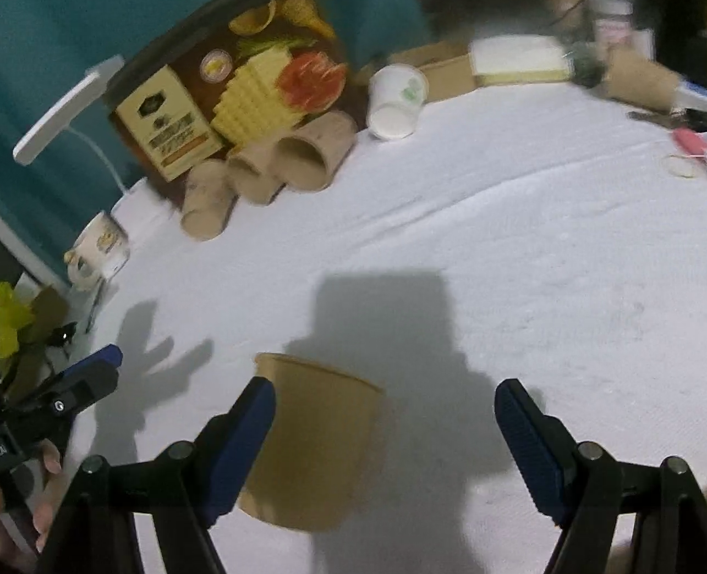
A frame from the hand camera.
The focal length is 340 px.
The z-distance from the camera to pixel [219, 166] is 0.403 meters.
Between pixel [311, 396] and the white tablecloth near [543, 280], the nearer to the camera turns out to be pixel [311, 396].
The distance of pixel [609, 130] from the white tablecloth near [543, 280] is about 0.216 meters.
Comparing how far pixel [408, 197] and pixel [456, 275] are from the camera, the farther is pixel [408, 197].
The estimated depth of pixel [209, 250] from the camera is 0.390 meters.
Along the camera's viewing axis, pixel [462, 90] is 0.385 meters out.
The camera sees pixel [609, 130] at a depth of 0.245 meters.
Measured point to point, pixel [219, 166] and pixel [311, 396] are 0.369 meters apart.
